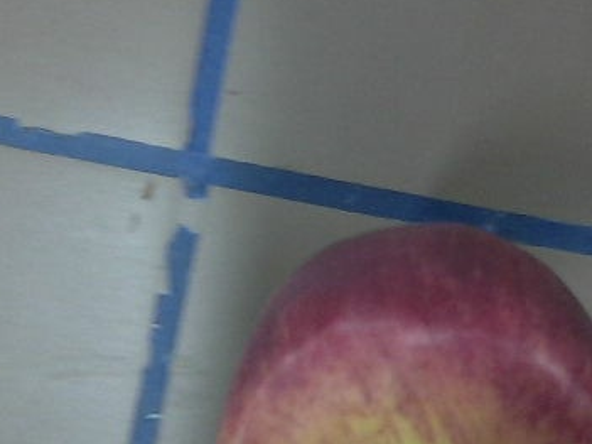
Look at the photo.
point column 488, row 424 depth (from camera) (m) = 0.120
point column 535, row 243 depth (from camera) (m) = 0.265
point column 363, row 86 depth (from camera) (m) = 0.264
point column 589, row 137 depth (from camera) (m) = 0.258
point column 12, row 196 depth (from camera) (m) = 0.283
